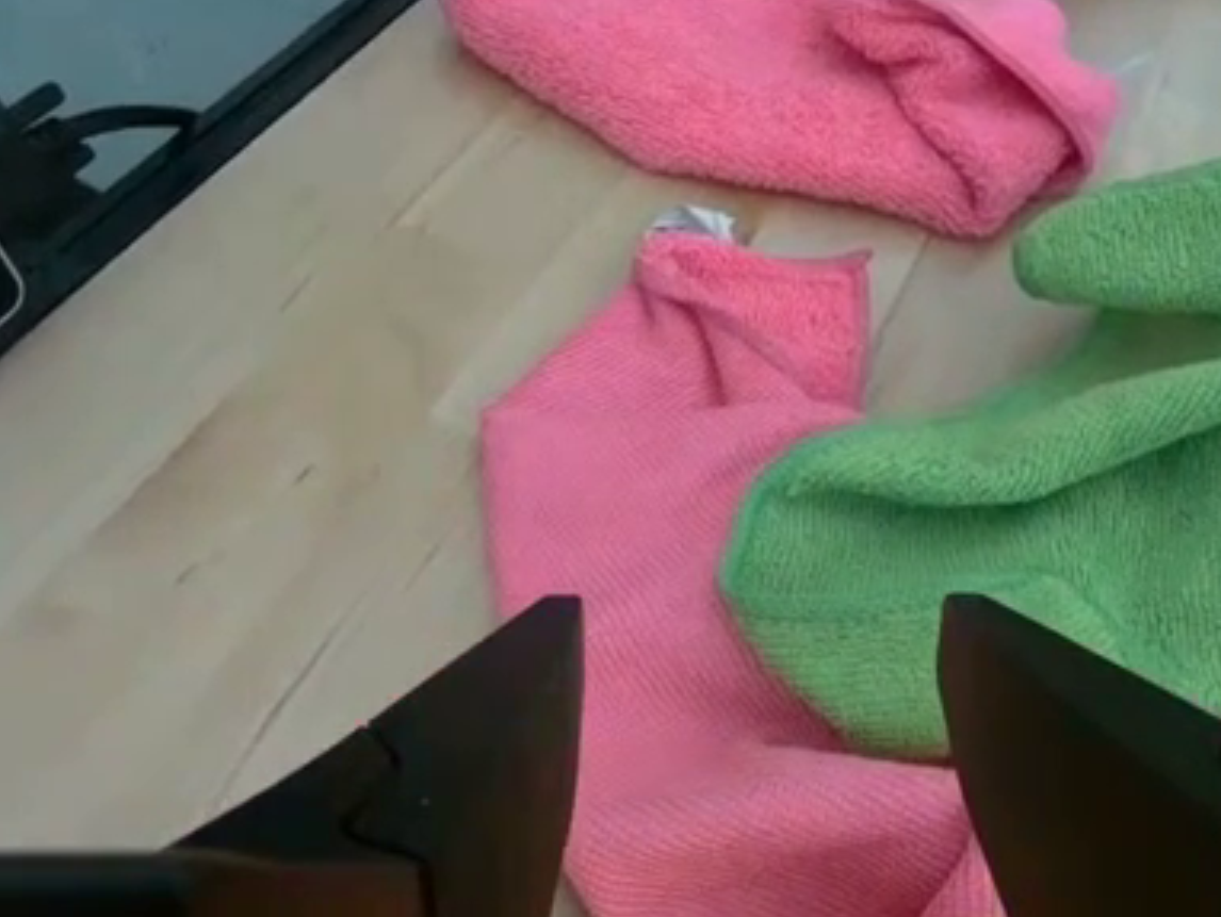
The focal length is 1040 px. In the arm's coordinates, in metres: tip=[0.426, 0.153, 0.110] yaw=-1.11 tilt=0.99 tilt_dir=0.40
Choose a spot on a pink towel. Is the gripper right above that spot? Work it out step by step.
Pink towel: at (628, 519)
Where the gripper would land: (685, 877)
Offset right in the picture: about -0.013 m
Offset up in the picture: about 0.079 m
Picture right, in the arm's axes = (cos(yaw), sin(yaw)) = (cos(-1.11), sin(-1.11)) = (0.445, -0.896)
Picture up, in the arm's axes = (-sin(yaw), cos(yaw)) = (0.896, 0.445)
Move = offset right * picture right + offset up * picture up = -0.013 * (0.445, -0.896) + 0.079 * (0.896, 0.445) = (0.065, 0.047) m
New position = tip + move = (0.426, 0.153) + (0.065, 0.047) = (0.491, 0.200) m
Length of the move = sqrt(0.065^2 + 0.047^2) = 0.080 m
Lined up (within 0.02 m)? 0.080 >= 0.02, so no
